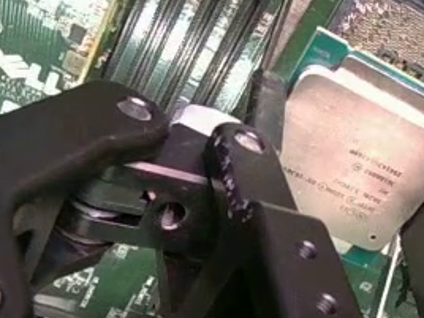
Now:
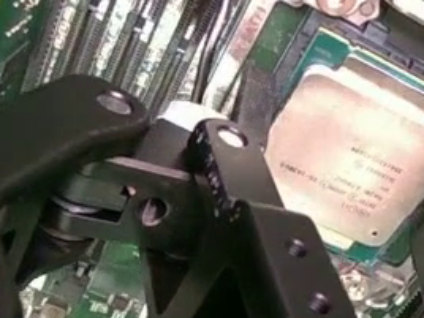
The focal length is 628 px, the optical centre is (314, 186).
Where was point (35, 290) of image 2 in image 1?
hidden
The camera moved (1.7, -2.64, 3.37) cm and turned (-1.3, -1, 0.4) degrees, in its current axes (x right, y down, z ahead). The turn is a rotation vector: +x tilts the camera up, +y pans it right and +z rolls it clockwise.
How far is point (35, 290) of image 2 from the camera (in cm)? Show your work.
Same point in image 1: hidden, so can't triangulate
Depth ≈ 18.7 cm
